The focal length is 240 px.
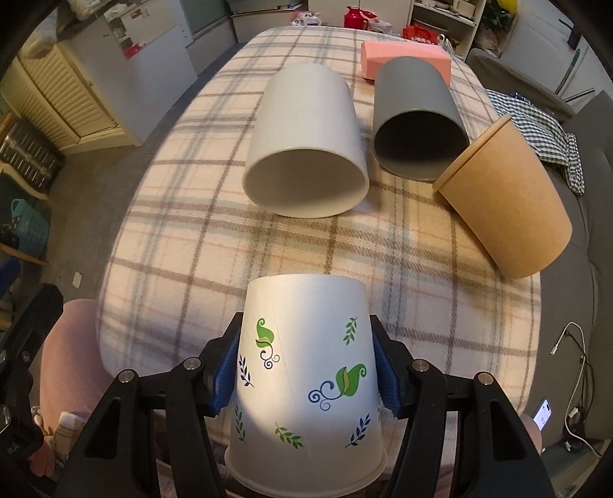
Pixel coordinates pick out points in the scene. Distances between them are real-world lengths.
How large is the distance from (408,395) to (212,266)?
14.1 centimetres

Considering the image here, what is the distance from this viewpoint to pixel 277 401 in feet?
0.214

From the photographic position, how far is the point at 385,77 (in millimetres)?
141

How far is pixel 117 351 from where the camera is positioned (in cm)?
13.8

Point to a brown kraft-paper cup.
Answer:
[513,199]

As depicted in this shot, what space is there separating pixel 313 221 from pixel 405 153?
3.96 inches

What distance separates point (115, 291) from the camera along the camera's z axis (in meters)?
0.152

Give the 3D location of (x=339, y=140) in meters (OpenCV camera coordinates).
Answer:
(0.016, -0.057, 0.104)

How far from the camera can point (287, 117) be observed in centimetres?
10.8

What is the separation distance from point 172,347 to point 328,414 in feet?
0.422

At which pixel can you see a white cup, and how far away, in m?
(307, 134), 0.102 m

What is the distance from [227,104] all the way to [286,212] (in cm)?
16.1

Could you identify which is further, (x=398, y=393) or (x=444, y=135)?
(x=444, y=135)

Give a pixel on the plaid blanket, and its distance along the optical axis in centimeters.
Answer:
(190,215), 16.8 centimeters

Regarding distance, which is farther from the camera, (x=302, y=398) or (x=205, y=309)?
(x=205, y=309)

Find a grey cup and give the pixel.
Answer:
(416,111)

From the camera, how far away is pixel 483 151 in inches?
3.69

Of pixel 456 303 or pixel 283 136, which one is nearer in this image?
pixel 283 136

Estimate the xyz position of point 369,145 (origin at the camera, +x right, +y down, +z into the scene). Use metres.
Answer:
(0.054, -0.096, 0.182)

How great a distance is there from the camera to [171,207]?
17.2 cm

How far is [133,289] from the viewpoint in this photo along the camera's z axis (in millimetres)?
153
